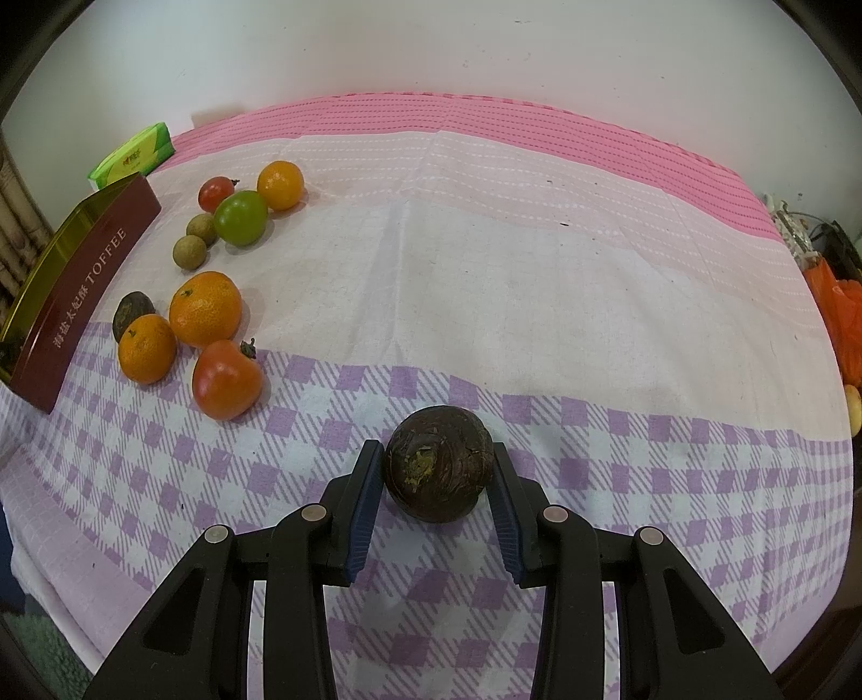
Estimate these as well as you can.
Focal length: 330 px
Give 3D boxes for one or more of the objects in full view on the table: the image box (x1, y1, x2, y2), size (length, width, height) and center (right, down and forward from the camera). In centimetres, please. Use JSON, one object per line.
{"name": "dark green oval fruit", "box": [383, 406, 495, 523], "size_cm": [3.8, 3.4, 2.6], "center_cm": [0.2, 4.1, 11.1]}
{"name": "red-orange tomato", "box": [192, 338, 263, 421], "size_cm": [3.3, 2.9, 2.7], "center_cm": [-8.6, 1.5, 12.4]}

